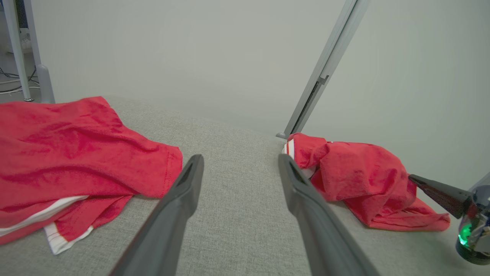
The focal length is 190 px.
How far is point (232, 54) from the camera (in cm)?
62.8
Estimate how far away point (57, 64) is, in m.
0.641
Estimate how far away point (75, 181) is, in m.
0.159
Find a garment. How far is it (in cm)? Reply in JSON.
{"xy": [363, 180], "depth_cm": 24.7}
